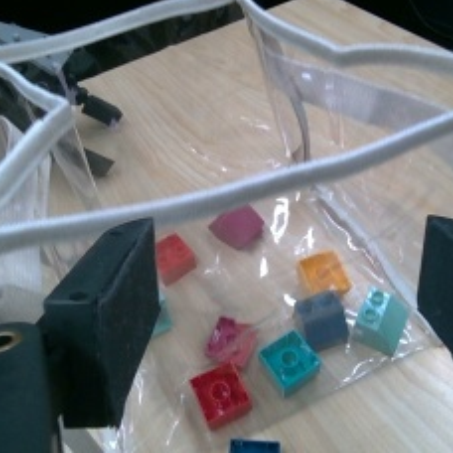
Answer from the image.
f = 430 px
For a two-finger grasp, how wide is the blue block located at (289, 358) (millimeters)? 33mm
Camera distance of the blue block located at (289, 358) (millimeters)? 298mm
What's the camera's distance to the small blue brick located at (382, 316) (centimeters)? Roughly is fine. 30cm
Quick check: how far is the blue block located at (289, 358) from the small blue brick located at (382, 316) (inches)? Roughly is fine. 3in
